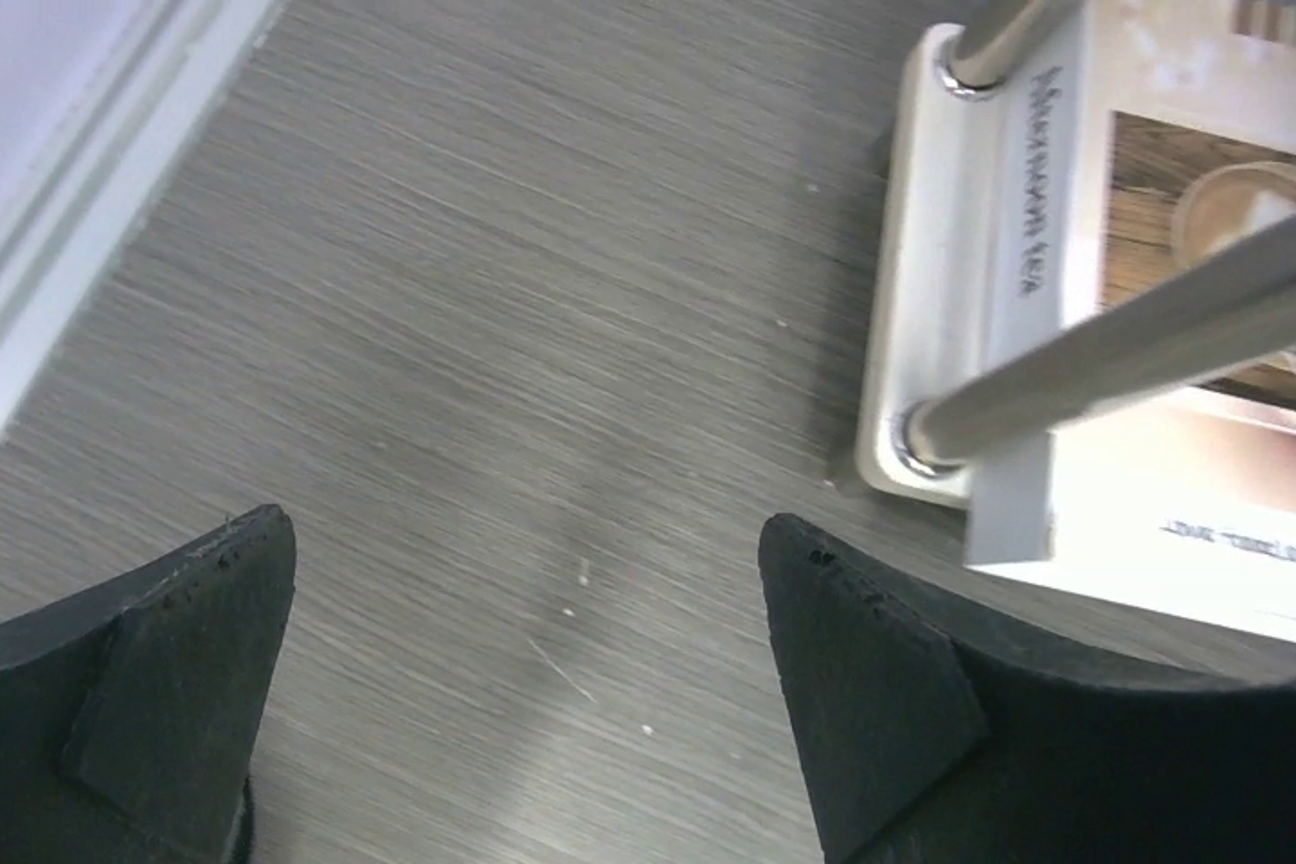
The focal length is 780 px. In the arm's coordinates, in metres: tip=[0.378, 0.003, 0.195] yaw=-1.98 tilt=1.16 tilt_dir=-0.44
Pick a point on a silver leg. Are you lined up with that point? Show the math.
Silver leg: at (1214, 323)
Where the gripper would land, going straight down: (497, 604)
Offset right in the image ≈ 0.140 m
Offset up in the image ≈ 0.042 m
Image right, in the arm's axes = (cos(yaw), sin(yaw)) = (cos(-1.98), sin(-1.98)) = (-0.398, -0.917)
Image up, in the arm's axes = (-sin(yaw), cos(yaw)) = (0.917, -0.398)
Move = offset right * image right + offset up * image up = 0.140 * (-0.398, -0.917) + 0.042 * (0.917, -0.398) = (-0.017, -0.145) m
Goal = tip + move = (0.378, 0.003) + (-0.017, -0.145) = (0.361, -0.142) m
Length of the move = sqrt((-0.017)^2 + (-0.145)^2) = 0.146 m
Lined up (within 0.02 m)? 0.146 >= 0.02, so no
